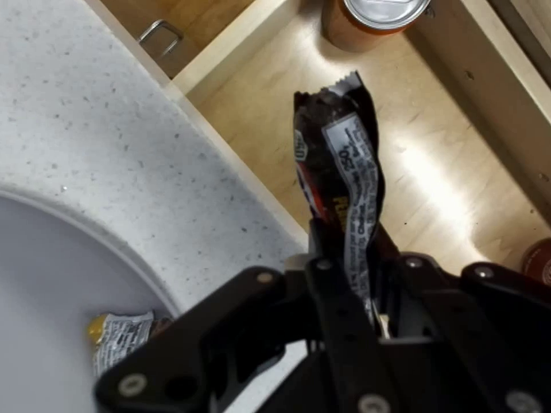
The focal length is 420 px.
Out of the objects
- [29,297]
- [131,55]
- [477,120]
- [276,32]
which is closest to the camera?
[131,55]

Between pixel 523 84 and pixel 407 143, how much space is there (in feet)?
0.36

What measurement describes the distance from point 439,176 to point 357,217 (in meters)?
0.25

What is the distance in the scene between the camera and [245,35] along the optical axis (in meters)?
0.26

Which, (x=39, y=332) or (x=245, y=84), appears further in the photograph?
(x=245, y=84)

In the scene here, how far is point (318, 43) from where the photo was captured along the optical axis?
1.120ft

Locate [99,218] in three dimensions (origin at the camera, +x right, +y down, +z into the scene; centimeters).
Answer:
(-9.2, 0.6, 21.8)

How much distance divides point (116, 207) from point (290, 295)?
0.434 ft

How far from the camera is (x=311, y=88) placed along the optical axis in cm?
35.0

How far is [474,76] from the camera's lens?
0.31 meters

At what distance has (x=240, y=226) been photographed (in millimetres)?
218

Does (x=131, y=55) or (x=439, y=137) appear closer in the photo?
(x=131, y=55)

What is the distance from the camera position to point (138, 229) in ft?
0.72

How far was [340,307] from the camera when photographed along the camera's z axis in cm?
9.9

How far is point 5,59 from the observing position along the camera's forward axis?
20.0 cm

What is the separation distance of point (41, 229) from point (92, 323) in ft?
0.18

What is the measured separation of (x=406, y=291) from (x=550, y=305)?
34mm

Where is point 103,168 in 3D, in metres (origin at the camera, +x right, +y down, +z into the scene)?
(-0.088, -0.019, 0.212)

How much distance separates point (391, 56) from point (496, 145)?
0.386ft

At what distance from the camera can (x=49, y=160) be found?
0.21 metres

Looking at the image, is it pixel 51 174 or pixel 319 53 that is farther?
pixel 319 53

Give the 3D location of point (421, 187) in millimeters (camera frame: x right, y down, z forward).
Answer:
(127, -17, 367)

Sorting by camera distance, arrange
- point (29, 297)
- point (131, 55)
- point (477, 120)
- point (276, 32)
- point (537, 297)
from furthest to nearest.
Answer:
1. point (477, 120)
2. point (276, 32)
3. point (29, 297)
4. point (131, 55)
5. point (537, 297)
